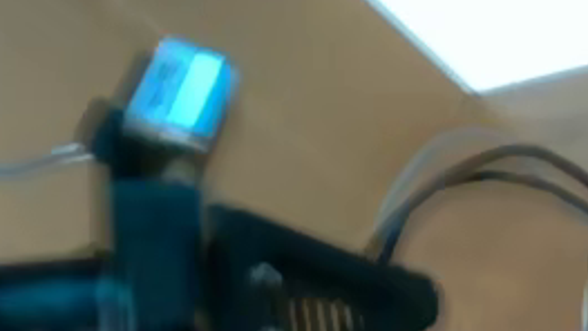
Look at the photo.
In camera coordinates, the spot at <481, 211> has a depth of 76 cm.
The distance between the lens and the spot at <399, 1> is 97 cm.
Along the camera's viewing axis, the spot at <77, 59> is 92 cm out.
